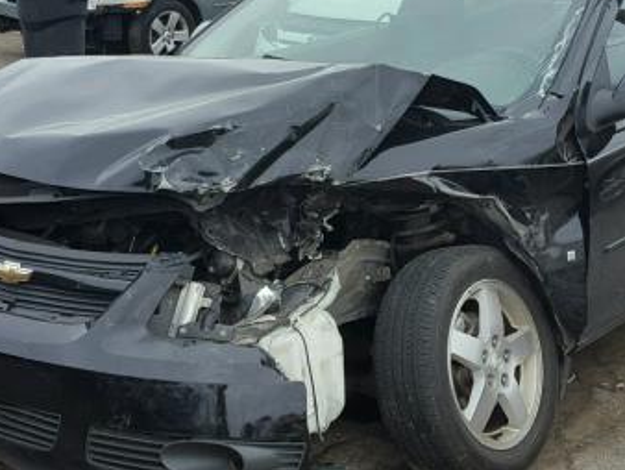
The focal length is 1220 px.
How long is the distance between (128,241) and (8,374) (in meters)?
0.57

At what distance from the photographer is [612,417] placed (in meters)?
4.17

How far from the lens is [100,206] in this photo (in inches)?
134

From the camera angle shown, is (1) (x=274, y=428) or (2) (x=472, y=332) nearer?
(1) (x=274, y=428)

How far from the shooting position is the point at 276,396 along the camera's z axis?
3041 millimetres

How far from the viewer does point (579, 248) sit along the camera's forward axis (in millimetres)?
3820

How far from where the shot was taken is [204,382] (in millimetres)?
2998

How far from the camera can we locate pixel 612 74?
13.5 ft

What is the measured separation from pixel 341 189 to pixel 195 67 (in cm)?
77

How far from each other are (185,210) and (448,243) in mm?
846

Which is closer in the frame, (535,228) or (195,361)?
(195,361)

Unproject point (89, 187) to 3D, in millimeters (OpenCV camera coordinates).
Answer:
(-586, -124, 3215)

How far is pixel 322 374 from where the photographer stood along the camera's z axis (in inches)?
125

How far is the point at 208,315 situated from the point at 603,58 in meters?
1.72

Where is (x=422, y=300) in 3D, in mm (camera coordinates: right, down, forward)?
(304, 181, 3385)

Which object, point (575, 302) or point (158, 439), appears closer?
point (158, 439)

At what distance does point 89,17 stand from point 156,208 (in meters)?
7.42

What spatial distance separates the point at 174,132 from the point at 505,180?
1004 mm

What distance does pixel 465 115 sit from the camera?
3.75 metres

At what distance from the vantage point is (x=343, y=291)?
3467mm

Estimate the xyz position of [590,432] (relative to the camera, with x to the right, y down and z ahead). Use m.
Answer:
(0.92, 0.65, 4.06)
